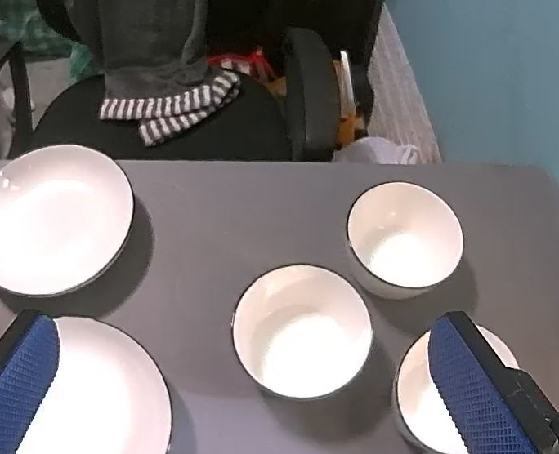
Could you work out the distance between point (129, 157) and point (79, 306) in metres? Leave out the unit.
0.318

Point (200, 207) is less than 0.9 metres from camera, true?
Yes.

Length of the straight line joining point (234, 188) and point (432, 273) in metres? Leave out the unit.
0.203

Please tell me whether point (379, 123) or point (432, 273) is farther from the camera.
point (379, 123)

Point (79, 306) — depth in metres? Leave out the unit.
0.410

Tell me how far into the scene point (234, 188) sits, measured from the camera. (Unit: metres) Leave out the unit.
0.487

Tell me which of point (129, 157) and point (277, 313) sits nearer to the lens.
point (277, 313)

